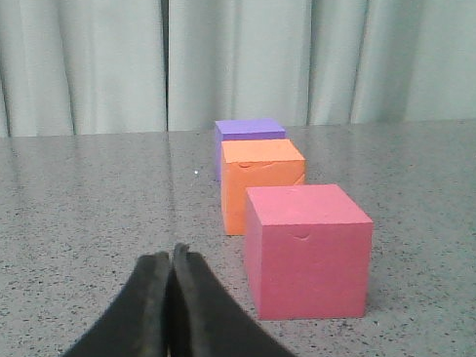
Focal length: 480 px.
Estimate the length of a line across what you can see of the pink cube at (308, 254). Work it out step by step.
Physical size ≈ 8.0 cm
Edges: (306, 185), (310, 317)
Size in the image = √((310 - 306)² + (317 - 185)²) = 132 px
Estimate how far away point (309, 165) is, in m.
0.546
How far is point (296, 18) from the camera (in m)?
0.669
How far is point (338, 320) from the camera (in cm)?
27.3
